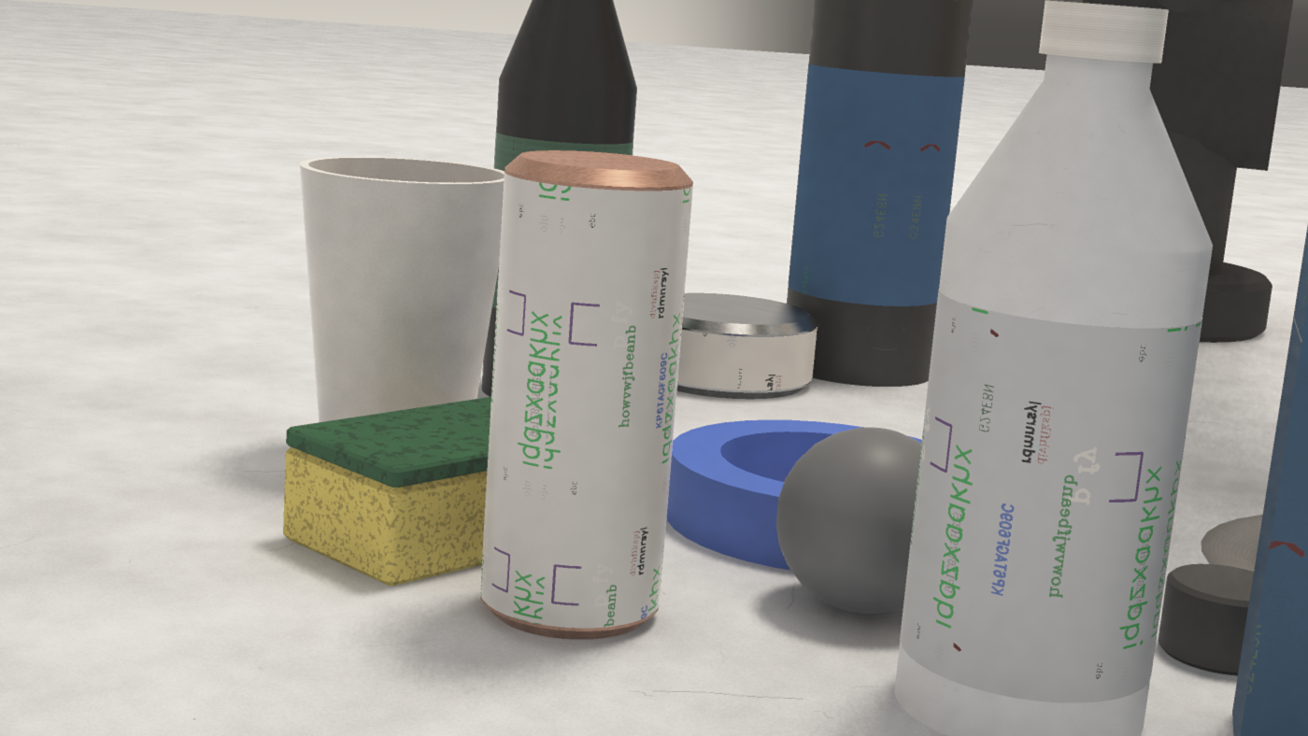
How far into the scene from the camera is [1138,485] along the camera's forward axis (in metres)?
0.439

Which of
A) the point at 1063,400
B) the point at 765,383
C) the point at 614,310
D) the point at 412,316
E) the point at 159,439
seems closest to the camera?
the point at 1063,400

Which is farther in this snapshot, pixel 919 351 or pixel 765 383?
pixel 919 351

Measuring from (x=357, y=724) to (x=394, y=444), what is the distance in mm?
132

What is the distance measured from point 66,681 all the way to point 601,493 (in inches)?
5.81

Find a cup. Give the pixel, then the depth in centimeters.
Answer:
(399, 279), 62.2 centimeters

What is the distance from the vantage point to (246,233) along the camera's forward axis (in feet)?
3.864

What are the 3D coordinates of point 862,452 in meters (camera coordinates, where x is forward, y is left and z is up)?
(0.525, -0.062, -0.025)

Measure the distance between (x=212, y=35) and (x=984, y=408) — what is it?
11.452ft

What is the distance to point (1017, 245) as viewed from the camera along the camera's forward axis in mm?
430

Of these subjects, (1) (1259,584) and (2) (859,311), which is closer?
(1) (1259,584)

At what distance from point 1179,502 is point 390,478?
13.10 inches

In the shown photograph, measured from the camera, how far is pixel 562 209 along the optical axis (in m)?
0.477

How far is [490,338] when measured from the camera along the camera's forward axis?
78.1 centimetres

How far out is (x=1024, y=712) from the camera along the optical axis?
44.9 centimetres

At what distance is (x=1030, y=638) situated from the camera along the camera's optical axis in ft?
1.458

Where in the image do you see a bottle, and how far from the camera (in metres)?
[1057,403], 0.432 metres

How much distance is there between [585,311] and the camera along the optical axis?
48.1 centimetres

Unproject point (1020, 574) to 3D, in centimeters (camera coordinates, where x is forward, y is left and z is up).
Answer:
(44.2, -9.1, -5.1)
